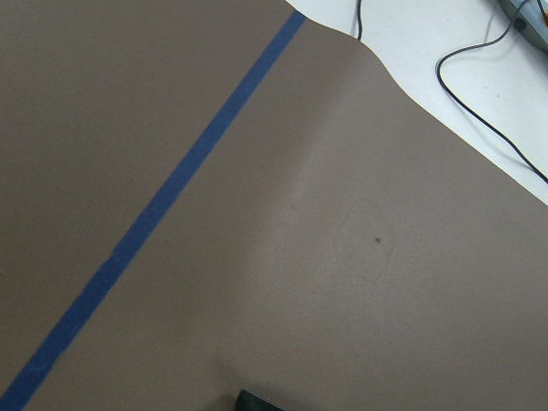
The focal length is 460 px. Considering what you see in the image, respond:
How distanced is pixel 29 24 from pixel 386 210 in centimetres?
23.2

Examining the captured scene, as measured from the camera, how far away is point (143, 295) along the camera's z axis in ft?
0.723

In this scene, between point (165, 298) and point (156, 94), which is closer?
point (165, 298)

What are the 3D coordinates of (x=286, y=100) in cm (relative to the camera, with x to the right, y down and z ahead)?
(0.8, -6.7, 29.3)

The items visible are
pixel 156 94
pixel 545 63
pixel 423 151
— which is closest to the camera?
pixel 156 94

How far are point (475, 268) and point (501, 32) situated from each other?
16.82 inches

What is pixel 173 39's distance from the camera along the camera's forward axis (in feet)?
0.903

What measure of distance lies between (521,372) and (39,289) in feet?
0.952

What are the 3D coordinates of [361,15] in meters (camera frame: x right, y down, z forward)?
(0.097, -0.210, 0.509)

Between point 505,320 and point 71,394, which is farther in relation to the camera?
point 505,320

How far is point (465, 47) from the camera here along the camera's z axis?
1.837 feet

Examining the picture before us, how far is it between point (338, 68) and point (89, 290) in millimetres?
216

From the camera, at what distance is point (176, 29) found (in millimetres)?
279

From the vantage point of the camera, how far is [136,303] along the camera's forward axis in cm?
21.8

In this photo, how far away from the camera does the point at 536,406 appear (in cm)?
29.0

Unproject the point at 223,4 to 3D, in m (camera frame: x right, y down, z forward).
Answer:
(-0.033, -0.131, 0.299)

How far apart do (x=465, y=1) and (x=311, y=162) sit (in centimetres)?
44.8

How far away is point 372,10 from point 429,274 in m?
0.347

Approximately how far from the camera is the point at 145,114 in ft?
0.828

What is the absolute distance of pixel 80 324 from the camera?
0.206m

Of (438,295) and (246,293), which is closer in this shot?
(246,293)

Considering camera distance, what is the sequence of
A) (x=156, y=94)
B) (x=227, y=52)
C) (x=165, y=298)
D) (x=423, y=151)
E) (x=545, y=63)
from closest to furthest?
1. (x=165, y=298)
2. (x=156, y=94)
3. (x=227, y=52)
4. (x=423, y=151)
5. (x=545, y=63)

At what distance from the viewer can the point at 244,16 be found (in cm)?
30.3
